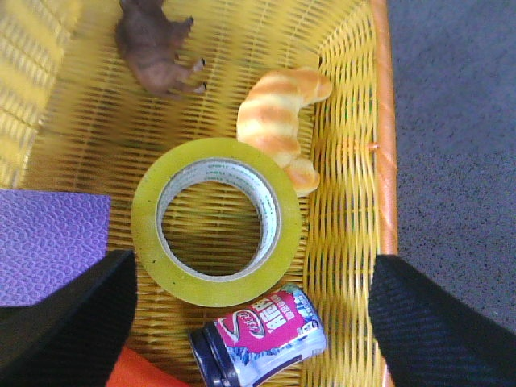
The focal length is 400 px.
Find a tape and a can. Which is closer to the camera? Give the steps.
Tape: at (224, 160), depth ≈ 27.5 cm
Can: at (244, 347), depth ≈ 24.2 cm
Compare the depths: 24.2 < 27.5
Closer: can
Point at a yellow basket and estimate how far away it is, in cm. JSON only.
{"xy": [83, 129], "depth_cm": 30.2}
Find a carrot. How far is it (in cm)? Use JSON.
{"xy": [133, 371], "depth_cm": 24.0}
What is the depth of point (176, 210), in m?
0.30
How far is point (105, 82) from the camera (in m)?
0.32
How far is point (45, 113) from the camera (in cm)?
29.7
